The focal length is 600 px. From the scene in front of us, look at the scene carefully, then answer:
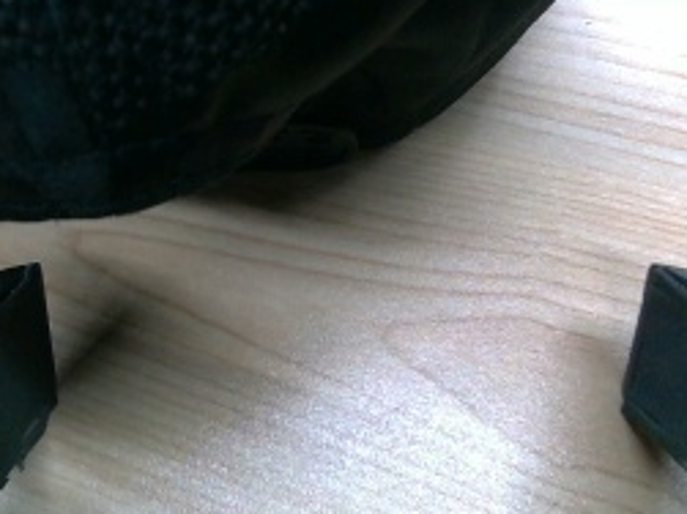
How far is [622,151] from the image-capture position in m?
0.127

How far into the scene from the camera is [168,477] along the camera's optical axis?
3.93 inches

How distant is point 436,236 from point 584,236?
0.092 ft

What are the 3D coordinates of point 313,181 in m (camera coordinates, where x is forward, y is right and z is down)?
(0.123, -0.006, -0.016)

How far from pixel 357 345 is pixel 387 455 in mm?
19

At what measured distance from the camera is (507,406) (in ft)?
0.348

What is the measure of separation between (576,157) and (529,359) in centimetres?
4.5

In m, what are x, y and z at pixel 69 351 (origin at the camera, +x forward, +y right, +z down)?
(0.108, -0.052, 0.018)

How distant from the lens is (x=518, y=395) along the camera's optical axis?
0.351 feet

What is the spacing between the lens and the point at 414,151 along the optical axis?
0.414ft

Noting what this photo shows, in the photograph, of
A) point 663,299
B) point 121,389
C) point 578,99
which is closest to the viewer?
point 663,299

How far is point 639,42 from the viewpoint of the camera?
0.459 feet

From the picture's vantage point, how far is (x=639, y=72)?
0.446 feet

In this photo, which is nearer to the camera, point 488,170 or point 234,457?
point 234,457

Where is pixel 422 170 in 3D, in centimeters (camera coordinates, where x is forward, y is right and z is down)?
(12.4, 1.6, -1.8)

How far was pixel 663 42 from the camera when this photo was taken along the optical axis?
140 mm

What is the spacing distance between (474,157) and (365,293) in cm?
3.8

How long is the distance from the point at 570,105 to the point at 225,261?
0.264 ft

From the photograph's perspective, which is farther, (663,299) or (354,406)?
(354,406)

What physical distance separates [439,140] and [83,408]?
0.088 m

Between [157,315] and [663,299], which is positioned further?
[157,315]

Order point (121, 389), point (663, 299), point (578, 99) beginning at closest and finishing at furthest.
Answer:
1. point (663, 299)
2. point (121, 389)
3. point (578, 99)

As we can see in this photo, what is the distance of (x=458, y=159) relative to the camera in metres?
0.126
